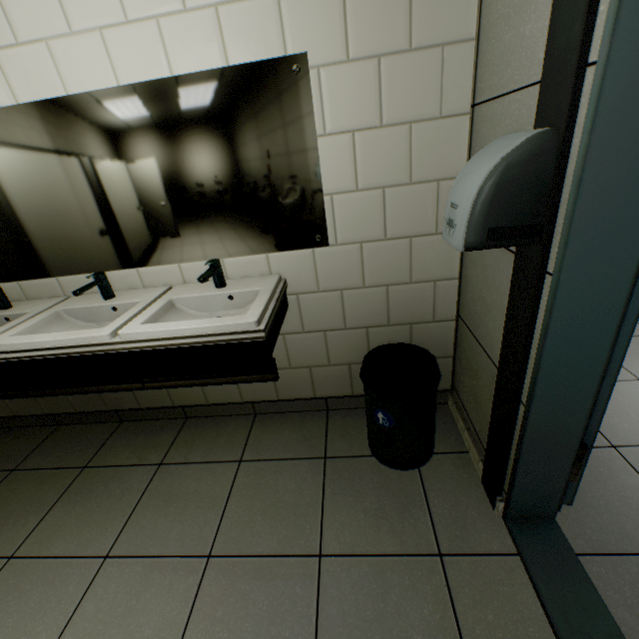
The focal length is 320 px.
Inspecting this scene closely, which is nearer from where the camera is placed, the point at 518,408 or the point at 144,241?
the point at 518,408

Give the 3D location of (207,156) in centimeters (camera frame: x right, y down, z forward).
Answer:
(-53, -77, 151)

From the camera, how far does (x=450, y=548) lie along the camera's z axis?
1.33 meters

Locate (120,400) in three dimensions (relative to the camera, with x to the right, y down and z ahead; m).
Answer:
(-1.40, 0.57, 2.25)

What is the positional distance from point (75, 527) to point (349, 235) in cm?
205

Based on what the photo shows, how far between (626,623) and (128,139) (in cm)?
271

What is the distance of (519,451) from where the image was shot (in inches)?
47.2

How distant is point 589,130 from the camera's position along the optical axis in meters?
0.73

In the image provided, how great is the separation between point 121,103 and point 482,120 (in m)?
1.55

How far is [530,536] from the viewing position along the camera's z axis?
131 cm

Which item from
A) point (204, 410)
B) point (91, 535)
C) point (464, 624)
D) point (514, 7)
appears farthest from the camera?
point (204, 410)

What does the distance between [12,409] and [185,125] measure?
2441 millimetres

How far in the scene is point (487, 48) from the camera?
117cm

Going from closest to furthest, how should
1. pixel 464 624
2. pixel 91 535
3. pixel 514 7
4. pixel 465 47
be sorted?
pixel 514 7
pixel 464 624
pixel 465 47
pixel 91 535

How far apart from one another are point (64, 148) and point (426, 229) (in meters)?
1.80

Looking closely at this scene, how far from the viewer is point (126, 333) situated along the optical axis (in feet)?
4.28

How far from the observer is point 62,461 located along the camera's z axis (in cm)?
205

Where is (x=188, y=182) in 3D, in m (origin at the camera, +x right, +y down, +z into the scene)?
(-0.64, -0.67, 1.56)

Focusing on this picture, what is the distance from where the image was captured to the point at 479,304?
1.46 meters

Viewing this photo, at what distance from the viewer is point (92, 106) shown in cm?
144

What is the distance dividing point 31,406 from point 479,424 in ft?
9.82

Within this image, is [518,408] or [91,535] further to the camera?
[91,535]

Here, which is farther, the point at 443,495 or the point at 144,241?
the point at 144,241
